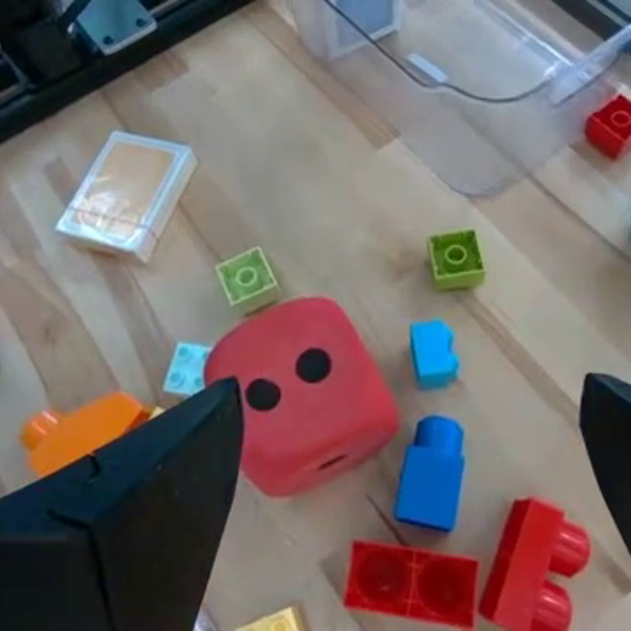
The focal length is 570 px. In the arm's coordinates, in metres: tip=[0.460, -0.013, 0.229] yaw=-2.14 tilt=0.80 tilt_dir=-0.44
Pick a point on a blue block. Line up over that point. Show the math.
Blue block: pixel (428, 500)
Where the gripper would land: (447, 514)
Offset right in the picture ≈ -0.010 m
Offset up in the picture ≈ 0.007 m
Picture right, in the arm's axes = (cos(yaw), sin(yaw)) = (cos(-2.14), sin(-2.14)) = (-0.539, -0.842)
Picture up, in the arm's axes = (-sin(yaw), cos(yaw)) = (0.842, -0.539)
Move = offset right * picture right + offset up * picture up = -0.010 * (-0.539, -0.842) + 0.007 * (0.842, -0.539) = (0.011, 0.005) m
Goal = tip + move = (0.460, -0.013) + (0.011, 0.005) = (0.471, -0.008) m
Distance to move = sqrt(0.011^2 + 0.005^2) = 0.012 m
Lined up to begin with (within 0.02 m)? 0.012 < 0.02, so yes
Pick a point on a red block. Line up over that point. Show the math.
Red block: pixel (412, 584)
Where the gripper would land: (447, 514)
Offset right in the picture ≈ -0.019 m
Offset up in the picture ≈ -0.033 m
Picture right, in the arm's axes = (cos(yaw), sin(yaw)) = (cos(-2.14), sin(-2.14)) = (-0.539, -0.842)
Picture up, in the arm's axes = (-sin(yaw), cos(yaw)) = (0.842, -0.539)
Move = offset right * picture right + offset up * picture up = -0.019 * (-0.539, -0.842) + (-0.033) * (0.842, -0.539) = (-0.018, 0.034) m
Goal = tip + move = (0.460, -0.013) + (-0.018, 0.034) = (0.442, 0.021) m
Distance to move = sqrt((-0.018)^2 + 0.034^2) = 0.038 m
Lined up to begin with (within 0.02 m)? 0.038 >= 0.02, so no
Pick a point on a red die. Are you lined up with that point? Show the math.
Red die: pixel (318, 402)
Where the gripper would land: (447, 514)
Offset right in the picture ≈ -0.058 m
Offset up in the picture ≈ 0.046 m
Picture right, in the arm's axes = (cos(yaw), sin(yaw)) = (cos(-2.14), sin(-2.14)) = (-0.539, -0.842)
Picture up, in the arm's axes = (-sin(yaw), cos(yaw)) = (0.842, -0.539)
Move = offset right * picture right + offset up * picture up = -0.058 * (-0.539, -0.842) + 0.046 * (0.842, -0.539) = (0.070, 0.024) m
Goal = tip + move = (0.460, -0.013) + (0.070, 0.024) = (0.530, 0.011) m
Distance to move = sqrt(0.070^2 + 0.024^2) = 0.074 m
Lined up (within 0.02 m)? 0.074 >= 0.02, so no
